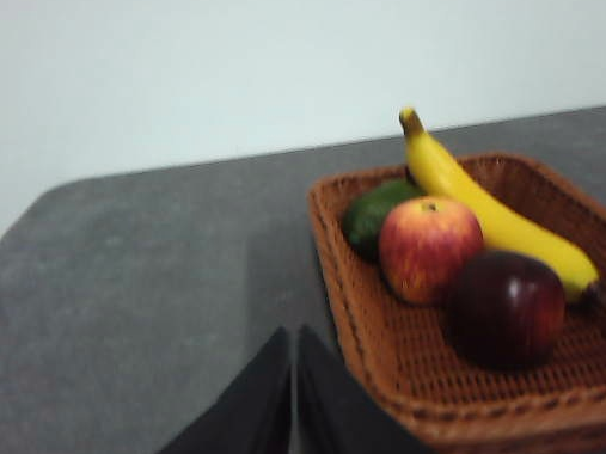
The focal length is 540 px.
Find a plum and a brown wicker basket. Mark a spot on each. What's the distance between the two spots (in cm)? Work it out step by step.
Plum: at (507, 308), depth: about 28.5 cm
Brown wicker basket: at (405, 374), depth: about 31.6 cm
Difference across the image: about 6.4 cm
Depth difference = 31.6 - 28.5 = 3.1 cm
Distance = sqrt(difference across the image^2 + depth difference^2) = sqrt(6.4^2 + 3.1^2) = 7.1 cm
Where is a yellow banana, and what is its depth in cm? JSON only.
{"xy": [490, 213], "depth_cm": 39.6}
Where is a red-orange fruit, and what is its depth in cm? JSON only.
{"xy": [430, 249], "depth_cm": 34.1}
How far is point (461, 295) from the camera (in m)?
0.310
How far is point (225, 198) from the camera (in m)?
0.621
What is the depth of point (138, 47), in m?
0.671
